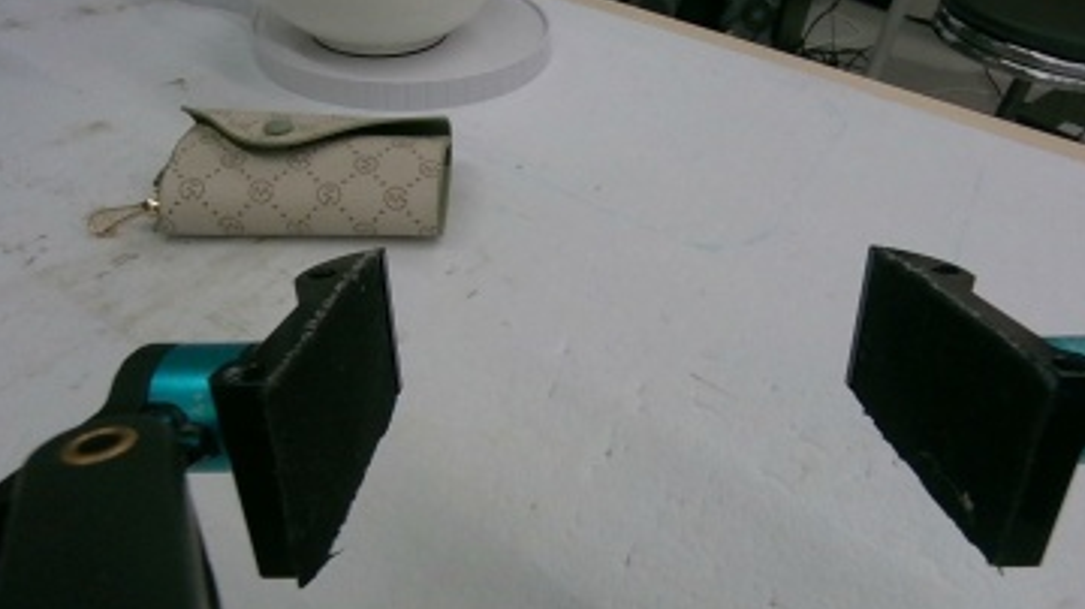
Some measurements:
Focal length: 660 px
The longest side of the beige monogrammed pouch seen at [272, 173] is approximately 10.0 centimeters.
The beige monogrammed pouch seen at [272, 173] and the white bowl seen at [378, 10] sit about 11.6 centimeters from each other.
